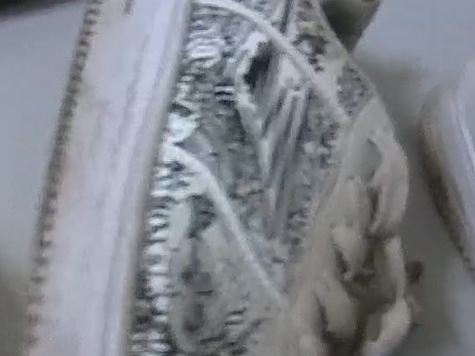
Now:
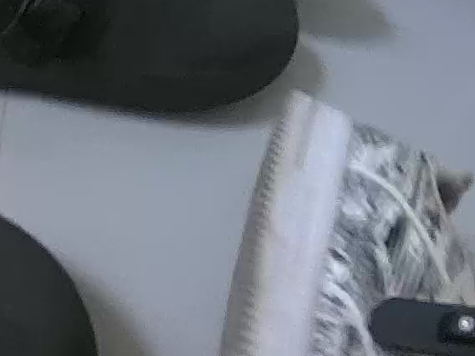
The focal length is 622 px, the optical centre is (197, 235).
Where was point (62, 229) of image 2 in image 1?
out of view
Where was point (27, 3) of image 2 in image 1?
out of view
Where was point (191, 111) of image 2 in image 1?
out of view
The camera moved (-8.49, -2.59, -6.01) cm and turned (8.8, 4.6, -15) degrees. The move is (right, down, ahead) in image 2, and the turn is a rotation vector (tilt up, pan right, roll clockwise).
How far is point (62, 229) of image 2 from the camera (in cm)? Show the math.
In image 1: out of view, so can't triangulate
Depth: about 32.1 cm
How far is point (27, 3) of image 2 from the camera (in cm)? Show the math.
In image 1: out of view, so can't triangulate
Depth: about 29.8 cm
